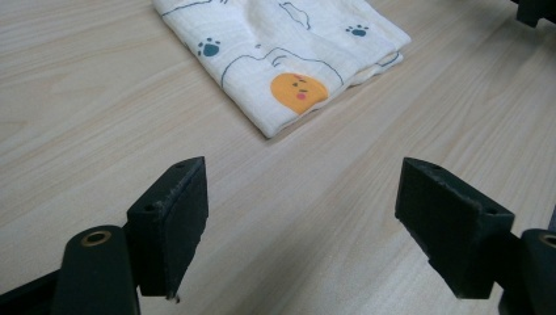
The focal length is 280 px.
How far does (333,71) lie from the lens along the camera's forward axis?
18.4 cm

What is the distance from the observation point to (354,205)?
0.15 m

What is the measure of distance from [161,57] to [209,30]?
3.6 centimetres

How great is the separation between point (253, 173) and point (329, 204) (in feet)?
0.14

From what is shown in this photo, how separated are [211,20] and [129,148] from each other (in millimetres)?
105

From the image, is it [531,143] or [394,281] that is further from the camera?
[531,143]

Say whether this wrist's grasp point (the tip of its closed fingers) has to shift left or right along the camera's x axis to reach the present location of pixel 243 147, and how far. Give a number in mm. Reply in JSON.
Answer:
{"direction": "left", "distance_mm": 29}

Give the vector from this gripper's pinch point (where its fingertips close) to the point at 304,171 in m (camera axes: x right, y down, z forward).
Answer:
(0.005, 0.001, 0.044)

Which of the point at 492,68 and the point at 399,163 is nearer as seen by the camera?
the point at 399,163

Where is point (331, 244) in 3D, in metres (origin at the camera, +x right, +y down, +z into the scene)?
(0.026, 0.042, 0.136)

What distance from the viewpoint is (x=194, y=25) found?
188 mm

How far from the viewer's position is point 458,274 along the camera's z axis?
7.1 centimetres

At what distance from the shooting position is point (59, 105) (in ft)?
0.50

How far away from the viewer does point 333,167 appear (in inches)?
6.32

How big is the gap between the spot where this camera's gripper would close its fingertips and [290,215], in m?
0.04

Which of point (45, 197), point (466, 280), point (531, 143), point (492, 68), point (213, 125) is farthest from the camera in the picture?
point (492, 68)

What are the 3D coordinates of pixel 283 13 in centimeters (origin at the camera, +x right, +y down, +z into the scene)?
(0.5, -10.2, 20.2)

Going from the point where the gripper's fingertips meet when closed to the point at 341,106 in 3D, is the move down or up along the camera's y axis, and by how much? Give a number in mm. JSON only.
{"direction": "up", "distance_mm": 40}

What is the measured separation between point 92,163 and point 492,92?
0.28 m

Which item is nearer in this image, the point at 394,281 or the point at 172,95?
the point at 394,281

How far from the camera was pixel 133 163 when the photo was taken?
14.2cm

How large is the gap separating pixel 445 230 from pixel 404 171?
2.3 cm

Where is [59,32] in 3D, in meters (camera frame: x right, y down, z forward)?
(-0.141, -0.081, 0.183)

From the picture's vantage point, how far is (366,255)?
0.14 metres

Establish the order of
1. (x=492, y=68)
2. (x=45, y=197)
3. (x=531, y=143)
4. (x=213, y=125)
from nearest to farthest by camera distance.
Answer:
(x=45, y=197)
(x=213, y=125)
(x=531, y=143)
(x=492, y=68)

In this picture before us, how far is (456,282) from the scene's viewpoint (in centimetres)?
7.1

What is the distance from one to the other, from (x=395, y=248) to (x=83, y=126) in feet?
0.57
